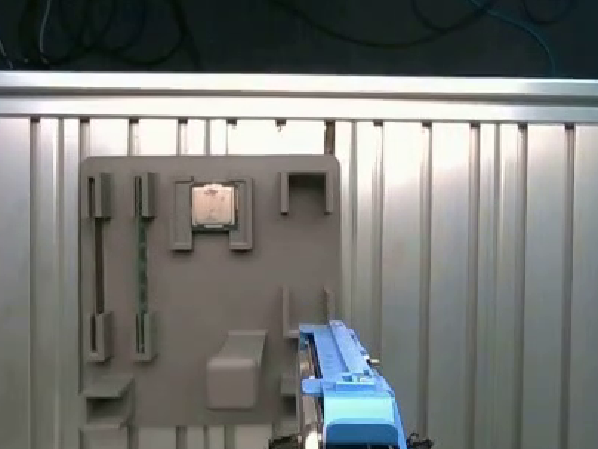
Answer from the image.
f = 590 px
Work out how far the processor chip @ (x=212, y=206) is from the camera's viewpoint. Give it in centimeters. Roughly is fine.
45 centimeters
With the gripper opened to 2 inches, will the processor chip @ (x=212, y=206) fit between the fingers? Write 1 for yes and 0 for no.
1
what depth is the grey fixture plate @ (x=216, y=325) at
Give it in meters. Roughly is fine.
0.47 meters
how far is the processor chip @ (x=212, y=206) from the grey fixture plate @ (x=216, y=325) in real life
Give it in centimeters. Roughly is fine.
9 centimeters
